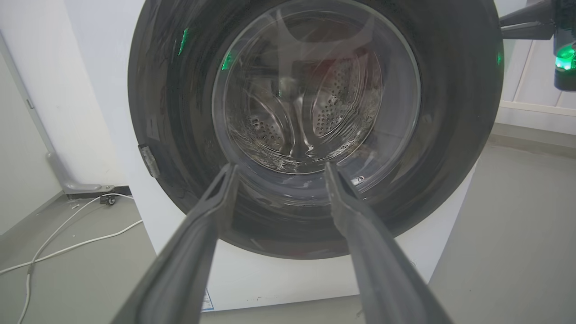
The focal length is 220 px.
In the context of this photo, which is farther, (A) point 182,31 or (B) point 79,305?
(B) point 79,305

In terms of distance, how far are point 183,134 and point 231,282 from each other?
348 mm

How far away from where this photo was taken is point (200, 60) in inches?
10.90

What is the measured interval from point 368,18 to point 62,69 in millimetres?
1068

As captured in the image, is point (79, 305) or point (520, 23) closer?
point (520, 23)

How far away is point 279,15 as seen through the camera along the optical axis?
0.28 metres

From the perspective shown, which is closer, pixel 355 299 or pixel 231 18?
pixel 231 18

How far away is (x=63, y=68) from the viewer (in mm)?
768

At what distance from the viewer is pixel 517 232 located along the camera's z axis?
708 mm

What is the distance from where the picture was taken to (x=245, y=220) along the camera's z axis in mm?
366

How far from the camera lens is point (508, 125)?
1337mm

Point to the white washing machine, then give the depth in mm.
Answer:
(108, 90), 290 mm

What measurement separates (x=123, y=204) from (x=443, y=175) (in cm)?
118.1

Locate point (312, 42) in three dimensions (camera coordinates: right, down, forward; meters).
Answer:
(0.038, -0.166, 0.317)

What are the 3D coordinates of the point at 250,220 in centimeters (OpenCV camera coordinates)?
(-6.1, 10.9, 36.9)

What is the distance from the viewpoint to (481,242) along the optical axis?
0.69m

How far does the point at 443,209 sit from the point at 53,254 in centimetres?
119.1

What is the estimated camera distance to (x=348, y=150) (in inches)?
16.56
